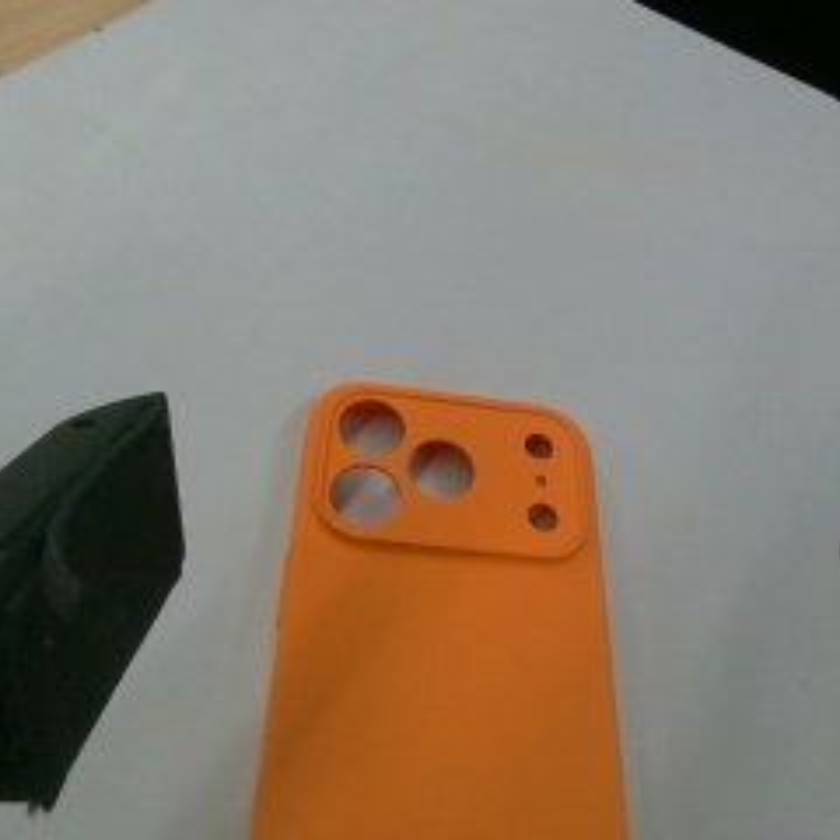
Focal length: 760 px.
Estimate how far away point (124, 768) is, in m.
0.15
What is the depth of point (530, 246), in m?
0.26
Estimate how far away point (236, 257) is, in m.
0.23
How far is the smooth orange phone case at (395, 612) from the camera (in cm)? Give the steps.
Real size ≈ 7.5 cm
Endpoints: (281, 612), (607, 612)
Apparent size = 607 - 281 = 326 px
Depth = focal length × real size / apparent size = 760 × 7.5 / 326 = 17.5 cm
